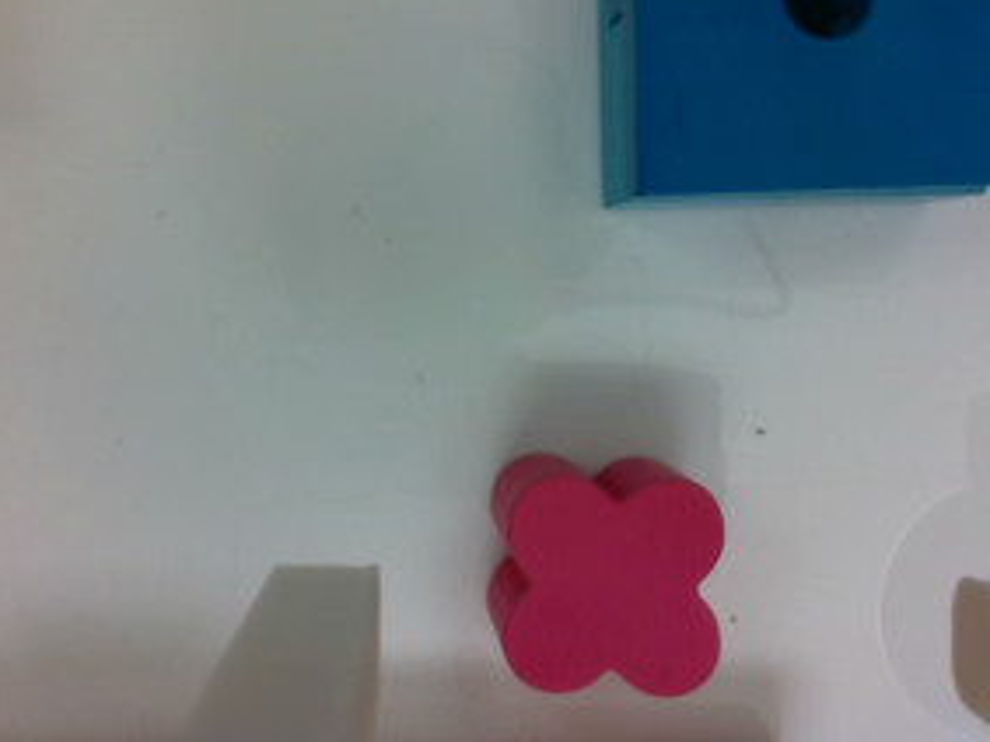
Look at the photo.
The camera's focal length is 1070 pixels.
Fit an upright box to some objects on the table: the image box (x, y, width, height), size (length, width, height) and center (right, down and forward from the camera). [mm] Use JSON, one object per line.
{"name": "pink flower-shaped block", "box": [490, 455, 234, 241], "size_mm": [41, 40, 25], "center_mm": [19, 37, 210]}

